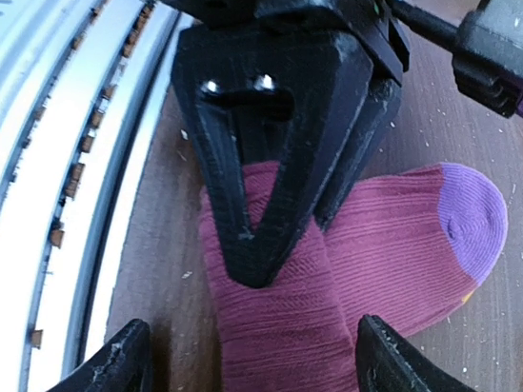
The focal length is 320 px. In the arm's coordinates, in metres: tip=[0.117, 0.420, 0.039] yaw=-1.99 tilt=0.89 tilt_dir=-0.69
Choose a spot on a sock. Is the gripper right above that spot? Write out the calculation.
Sock: at (287, 343)
Where the gripper would land: (255, 338)
Gap right in the picture ≈ 0.008 m
Gap up in the picture ≈ -0.002 m
Picture right, in the arm's axes = (cos(yaw), sin(yaw)) = (cos(-1.99), sin(-1.99)) = (-0.407, -0.913)
Picture up, in the arm's axes = (-sin(yaw), cos(yaw)) = (0.913, -0.407)
Move = gap right * picture right + gap up * picture up = 0.008 * (-0.407, -0.913) + (-0.002) * (0.913, -0.407) = (-0.005, -0.006) m
New position = tip + move = (0.117, 0.420) + (-0.005, -0.006) = (0.112, 0.414) m
Distance to move = sqrt((-0.005)^2 + (-0.006)^2) = 0.008 m
Lined up (within 0.02 m)? 0.008 < 0.02, so yes
